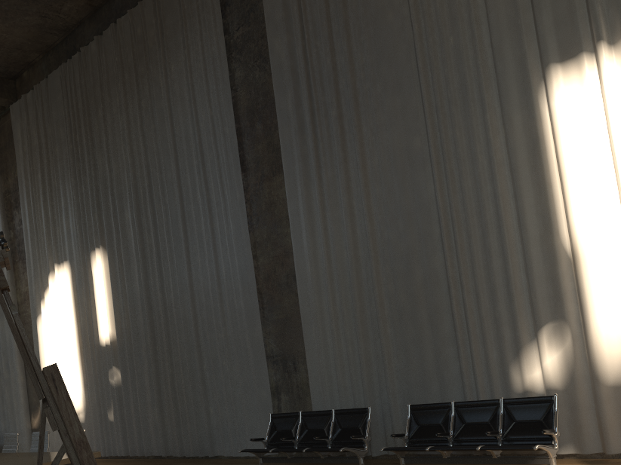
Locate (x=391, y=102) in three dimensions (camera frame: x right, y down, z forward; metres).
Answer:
(1.09, -1.72, 9.20)

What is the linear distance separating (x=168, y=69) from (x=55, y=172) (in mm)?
4421

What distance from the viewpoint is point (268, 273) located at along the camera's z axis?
35.4 feet

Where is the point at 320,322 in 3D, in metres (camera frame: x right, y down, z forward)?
(0.15, 1.34, 9.77)

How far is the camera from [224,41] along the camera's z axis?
11567mm

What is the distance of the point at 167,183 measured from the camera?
12366 mm

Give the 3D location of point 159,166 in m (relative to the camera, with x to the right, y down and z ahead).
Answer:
(-2.81, -1.20, 12.58)

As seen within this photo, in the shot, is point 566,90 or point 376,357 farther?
point 376,357

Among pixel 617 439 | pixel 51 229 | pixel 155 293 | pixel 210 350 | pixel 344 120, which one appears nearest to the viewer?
pixel 617 439

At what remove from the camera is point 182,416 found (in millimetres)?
11755

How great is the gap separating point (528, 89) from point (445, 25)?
1.50 metres

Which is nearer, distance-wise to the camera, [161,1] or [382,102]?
[382,102]

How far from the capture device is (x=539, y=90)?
7910 mm

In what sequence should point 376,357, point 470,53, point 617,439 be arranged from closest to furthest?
point 617,439, point 470,53, point 376,357

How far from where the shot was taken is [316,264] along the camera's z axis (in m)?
9.93

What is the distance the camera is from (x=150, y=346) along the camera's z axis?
12419 mm

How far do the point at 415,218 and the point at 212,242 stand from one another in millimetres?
4035

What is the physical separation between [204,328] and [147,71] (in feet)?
16.6

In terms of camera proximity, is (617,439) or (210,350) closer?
(617,439)

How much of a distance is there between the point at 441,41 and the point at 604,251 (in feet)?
11.0

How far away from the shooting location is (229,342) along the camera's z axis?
1110 centimetres

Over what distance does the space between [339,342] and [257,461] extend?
263 centimetres

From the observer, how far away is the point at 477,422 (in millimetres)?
7184
